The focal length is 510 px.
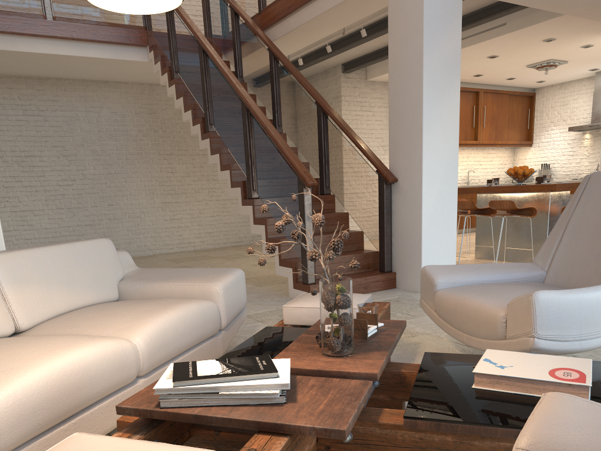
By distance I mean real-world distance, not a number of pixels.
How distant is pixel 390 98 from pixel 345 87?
4.63m

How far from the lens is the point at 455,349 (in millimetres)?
3025

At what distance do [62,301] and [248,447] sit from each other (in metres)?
1.86

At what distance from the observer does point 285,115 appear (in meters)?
6.53

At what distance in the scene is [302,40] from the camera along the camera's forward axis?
23.6 feet

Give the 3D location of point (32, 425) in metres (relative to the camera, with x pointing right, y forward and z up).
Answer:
(-0.89, 1.62, -0.66)

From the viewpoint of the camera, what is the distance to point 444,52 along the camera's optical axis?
4.74 metres

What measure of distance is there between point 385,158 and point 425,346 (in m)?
7.20

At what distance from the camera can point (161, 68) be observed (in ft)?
24.2

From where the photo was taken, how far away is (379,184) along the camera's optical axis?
16.5 ft

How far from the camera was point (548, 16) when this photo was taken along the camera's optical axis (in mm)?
6718

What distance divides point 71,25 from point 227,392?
7.11 meters

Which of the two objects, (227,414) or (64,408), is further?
(64,408)

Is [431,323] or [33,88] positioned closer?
[431,323]

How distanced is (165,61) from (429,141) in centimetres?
422

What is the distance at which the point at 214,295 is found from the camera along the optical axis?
9.61 feet

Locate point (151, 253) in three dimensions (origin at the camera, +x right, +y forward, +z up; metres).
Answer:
(-2.68, 9.28, -0.51)

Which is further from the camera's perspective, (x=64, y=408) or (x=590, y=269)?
(x=590, y=269)

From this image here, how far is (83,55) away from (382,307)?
6370 mm

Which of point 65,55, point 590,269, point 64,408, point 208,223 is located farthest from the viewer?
point 208,223

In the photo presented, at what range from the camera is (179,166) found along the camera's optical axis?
9.54 metres

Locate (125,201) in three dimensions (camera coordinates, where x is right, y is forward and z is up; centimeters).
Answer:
(-300, 905, 39)

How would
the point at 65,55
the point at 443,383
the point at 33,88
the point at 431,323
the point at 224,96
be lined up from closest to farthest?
1. the point at 443,383
2. the point at 431,323
3. the point at 224,96
4. the point at 65,55
5. the point at 33,88
